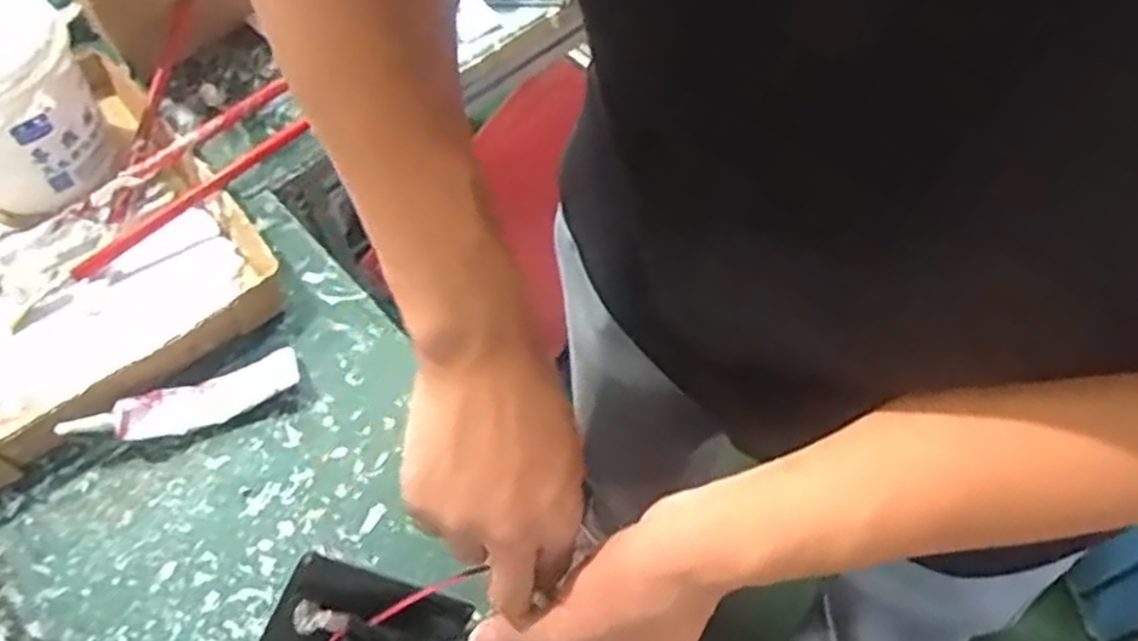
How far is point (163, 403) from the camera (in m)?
0.51
